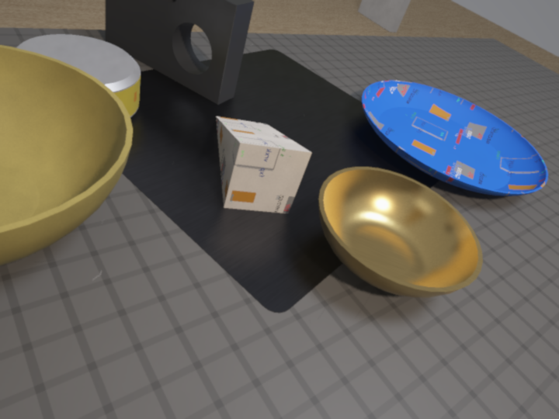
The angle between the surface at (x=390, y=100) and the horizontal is 29°.
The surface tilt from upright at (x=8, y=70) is 20°.
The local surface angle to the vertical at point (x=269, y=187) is 0°.
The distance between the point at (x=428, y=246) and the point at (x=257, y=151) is 13.8 centimetres.
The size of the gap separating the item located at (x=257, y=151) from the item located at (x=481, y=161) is 9.4 centimetres.
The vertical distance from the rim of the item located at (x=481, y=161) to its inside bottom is 1.9 centimetres.
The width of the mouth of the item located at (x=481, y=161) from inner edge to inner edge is 18.9 centimetres.
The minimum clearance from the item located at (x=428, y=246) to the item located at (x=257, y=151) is 1.4 centimetres.
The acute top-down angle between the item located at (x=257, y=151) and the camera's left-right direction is 81°.
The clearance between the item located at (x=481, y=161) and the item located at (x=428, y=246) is 5.0 centimetres.
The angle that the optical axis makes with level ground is 40°.
